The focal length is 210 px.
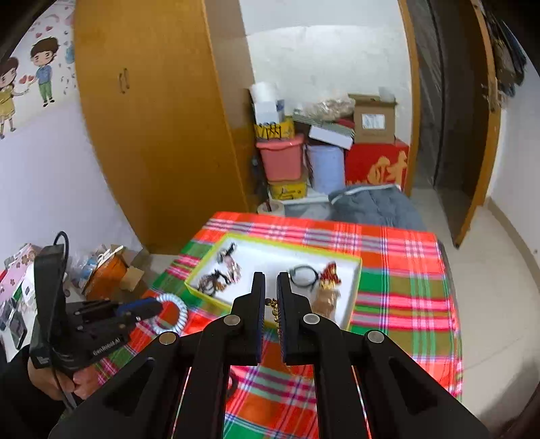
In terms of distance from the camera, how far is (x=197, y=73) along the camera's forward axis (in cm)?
54.0

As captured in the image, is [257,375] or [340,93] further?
[340,93]

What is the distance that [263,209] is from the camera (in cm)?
106.0

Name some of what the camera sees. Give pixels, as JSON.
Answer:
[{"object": "gold chain", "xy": [276, 312]}]

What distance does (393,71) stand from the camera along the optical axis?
771mm

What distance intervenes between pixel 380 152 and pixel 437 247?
817mm

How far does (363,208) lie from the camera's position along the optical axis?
0.819 meters

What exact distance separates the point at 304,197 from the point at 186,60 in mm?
853

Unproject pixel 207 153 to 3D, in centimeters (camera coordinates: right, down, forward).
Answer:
(-23.6, -28.5, 74.3)

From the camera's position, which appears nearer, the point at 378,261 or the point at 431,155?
the point at 378,261

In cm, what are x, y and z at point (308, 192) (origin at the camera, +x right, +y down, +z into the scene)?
(21.7, -18.6, 110.1)

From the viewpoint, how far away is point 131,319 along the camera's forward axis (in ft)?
0.545

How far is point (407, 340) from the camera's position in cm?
21.9

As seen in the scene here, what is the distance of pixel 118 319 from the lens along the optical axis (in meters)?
0.156

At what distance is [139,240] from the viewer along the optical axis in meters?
1.180

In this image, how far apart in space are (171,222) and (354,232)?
36.21 inches

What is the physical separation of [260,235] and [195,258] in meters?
0.156

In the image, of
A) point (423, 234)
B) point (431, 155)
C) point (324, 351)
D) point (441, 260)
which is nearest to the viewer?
point (324, 351)
